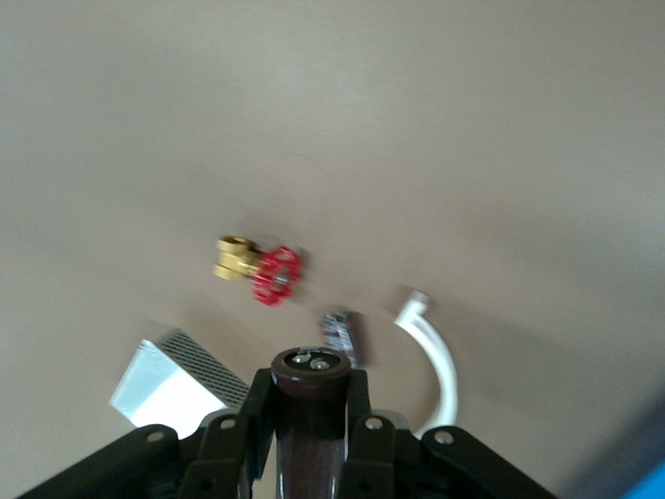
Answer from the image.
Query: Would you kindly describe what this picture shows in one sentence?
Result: A black gripper is around a dark brown cylinder with two screw terminals, above a plain beige-grey surface with a brass valve with a red handwheel, a silvery finned block, a curved white piece and a small dark patterned object.
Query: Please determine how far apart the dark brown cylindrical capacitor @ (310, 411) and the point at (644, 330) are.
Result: about 287 millimetres
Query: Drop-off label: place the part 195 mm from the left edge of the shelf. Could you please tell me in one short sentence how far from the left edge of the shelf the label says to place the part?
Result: The label says to place it 195 mm from the left edge.
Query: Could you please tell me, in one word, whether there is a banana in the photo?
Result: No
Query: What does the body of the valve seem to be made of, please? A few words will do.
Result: Brass or brass-coloured metal
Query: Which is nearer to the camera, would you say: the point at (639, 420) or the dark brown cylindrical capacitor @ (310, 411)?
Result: the dark brown cylindrical capacitor @ (310, 411)
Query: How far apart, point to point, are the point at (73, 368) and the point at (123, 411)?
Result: about 107 millimetres
